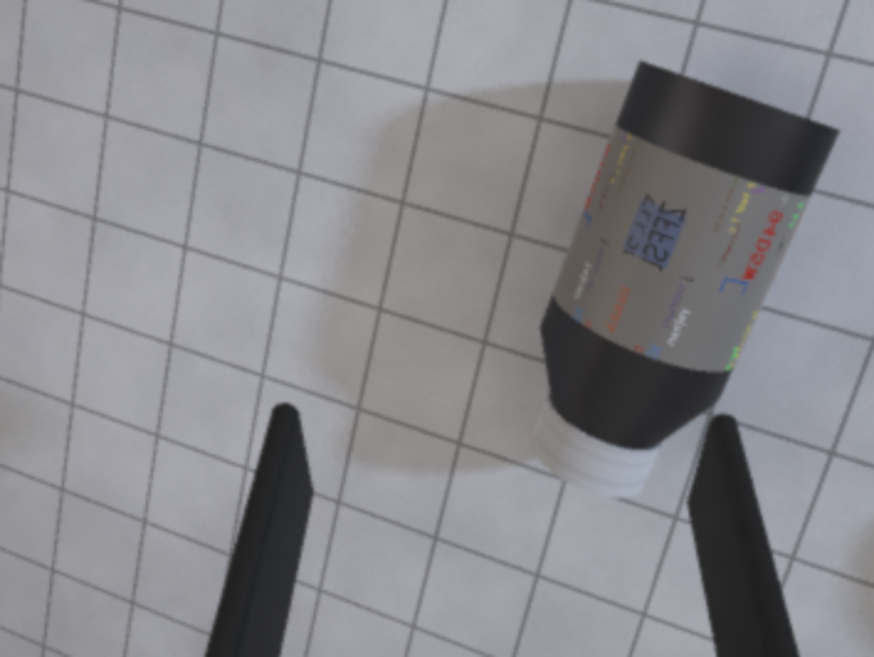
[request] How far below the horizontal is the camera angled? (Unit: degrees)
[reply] 66
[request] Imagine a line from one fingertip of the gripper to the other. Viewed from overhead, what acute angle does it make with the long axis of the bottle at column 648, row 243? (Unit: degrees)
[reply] 72
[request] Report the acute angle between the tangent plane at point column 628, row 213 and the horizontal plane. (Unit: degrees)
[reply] 32
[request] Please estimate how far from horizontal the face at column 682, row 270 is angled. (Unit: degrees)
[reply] 7
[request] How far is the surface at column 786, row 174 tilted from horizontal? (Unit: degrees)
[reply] 40
